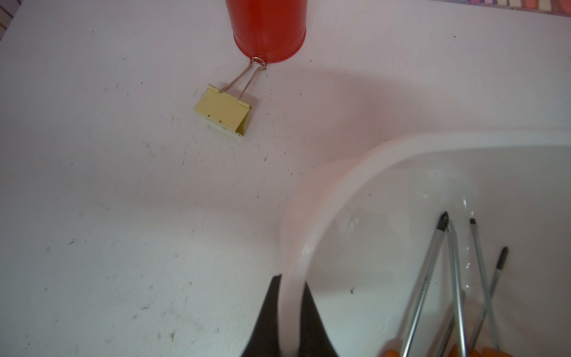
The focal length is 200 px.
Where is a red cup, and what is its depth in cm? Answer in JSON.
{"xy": [268, 23], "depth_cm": 20.3}
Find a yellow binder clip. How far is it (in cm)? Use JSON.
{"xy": [221, 108], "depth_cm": 20.3}
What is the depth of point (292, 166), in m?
0.21
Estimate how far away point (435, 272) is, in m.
0.15
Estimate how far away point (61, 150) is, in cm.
21.8
